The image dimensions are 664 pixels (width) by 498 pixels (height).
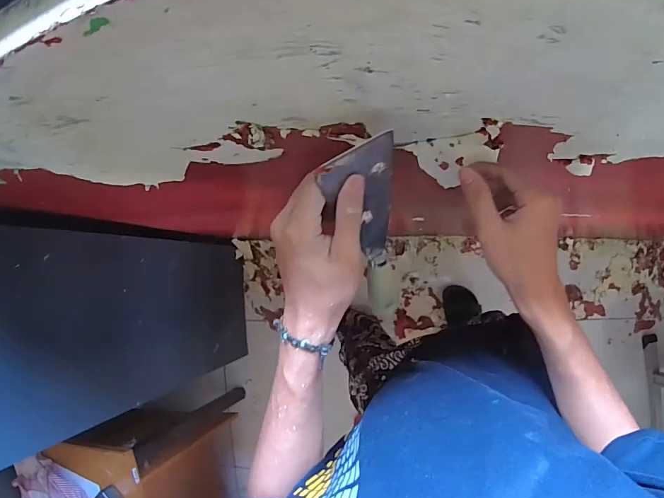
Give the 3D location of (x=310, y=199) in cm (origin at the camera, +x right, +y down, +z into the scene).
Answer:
(-1.6, -3.6, 31.1)

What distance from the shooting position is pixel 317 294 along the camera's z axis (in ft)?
1.105

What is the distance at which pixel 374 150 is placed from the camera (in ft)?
1.054

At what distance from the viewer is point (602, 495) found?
0.179 meters

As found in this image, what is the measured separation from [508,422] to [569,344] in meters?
0.110

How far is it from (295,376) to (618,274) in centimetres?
140.4

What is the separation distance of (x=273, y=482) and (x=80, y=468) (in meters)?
0.860

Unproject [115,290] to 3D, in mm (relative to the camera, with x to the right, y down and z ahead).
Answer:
(-522, 84, 940)

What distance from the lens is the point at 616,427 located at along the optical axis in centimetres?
32.7

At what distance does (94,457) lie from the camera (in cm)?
87.7

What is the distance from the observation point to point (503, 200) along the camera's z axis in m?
0.378

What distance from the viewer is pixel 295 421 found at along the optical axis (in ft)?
1.229

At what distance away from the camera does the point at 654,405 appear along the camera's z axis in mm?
1163

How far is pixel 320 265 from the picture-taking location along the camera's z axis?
12.73 inches

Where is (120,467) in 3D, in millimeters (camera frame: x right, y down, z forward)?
(-542, 503, 869)
